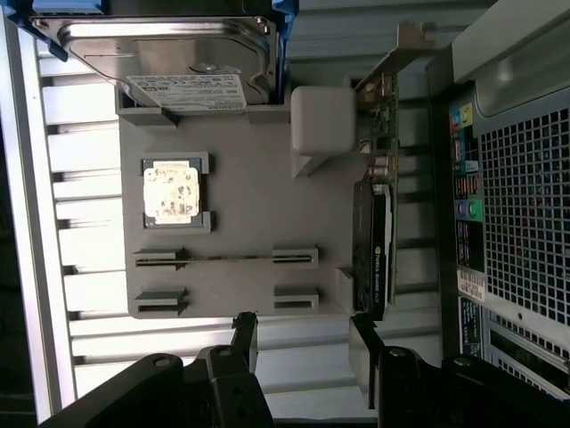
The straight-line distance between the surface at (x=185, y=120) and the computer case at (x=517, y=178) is 243mm.
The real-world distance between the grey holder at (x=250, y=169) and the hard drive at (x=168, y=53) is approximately 135mm.
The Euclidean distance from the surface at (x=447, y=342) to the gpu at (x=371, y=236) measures 142mm.
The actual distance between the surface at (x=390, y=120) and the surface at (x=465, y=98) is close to 81mm.
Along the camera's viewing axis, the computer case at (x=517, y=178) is 213mm out.
